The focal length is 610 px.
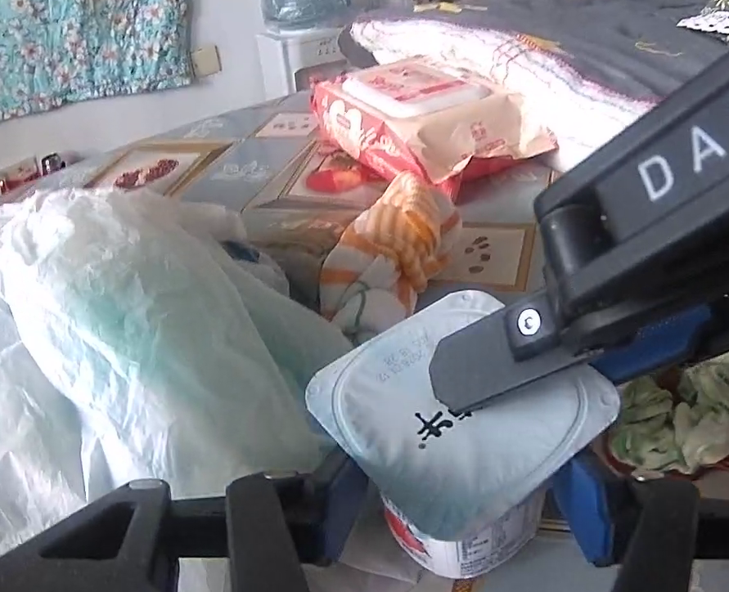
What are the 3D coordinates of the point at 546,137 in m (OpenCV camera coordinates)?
(0.125, -0.112, 0.406)

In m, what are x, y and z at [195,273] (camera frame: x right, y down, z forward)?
(-0.052, -0.007, 0.185)

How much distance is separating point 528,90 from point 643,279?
35.5cm

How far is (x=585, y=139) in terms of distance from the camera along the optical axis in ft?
1.219

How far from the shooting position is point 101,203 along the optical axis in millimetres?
205

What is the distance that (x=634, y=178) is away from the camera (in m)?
0.096

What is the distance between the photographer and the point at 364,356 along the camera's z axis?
0.155 metres

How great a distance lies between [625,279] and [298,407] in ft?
0.354

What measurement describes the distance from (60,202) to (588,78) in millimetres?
356

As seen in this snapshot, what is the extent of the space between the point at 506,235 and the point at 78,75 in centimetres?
172.8

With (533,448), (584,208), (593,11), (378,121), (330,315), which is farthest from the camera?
(593,11)

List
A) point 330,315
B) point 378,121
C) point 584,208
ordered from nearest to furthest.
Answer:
point 584,208
point 330,315
point 378,121

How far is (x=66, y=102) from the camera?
5.457ft

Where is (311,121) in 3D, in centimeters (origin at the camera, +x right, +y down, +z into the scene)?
(-5.5, -16.8, 57.8)

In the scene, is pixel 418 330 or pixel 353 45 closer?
pixel 418 330

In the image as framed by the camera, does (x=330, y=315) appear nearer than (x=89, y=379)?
No

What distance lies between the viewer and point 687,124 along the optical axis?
86 mm

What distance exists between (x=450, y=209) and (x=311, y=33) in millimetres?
1499

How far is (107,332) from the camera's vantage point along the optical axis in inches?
6.08

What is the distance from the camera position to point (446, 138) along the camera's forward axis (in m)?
0.398

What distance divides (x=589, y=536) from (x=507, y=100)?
36.6 cm

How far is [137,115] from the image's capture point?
1784 millimetres

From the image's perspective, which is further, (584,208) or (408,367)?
(408,367)
